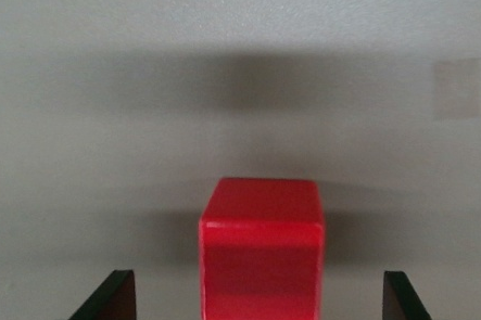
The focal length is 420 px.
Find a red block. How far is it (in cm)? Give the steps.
Location: (260, 225)
Edge pixels: (200, 250), (323, 254)
Size in the image = sqrt((323 - 200)^2 + (254 - 250)^2) = 123 px
Actual size ≈ 5.0 cm
Distance = focal length * actual size / size in the image = 420 * 5.0 / 123 = 17.1 cm
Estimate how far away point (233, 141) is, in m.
0.22
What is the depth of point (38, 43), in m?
0.20
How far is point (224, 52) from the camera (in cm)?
20.5
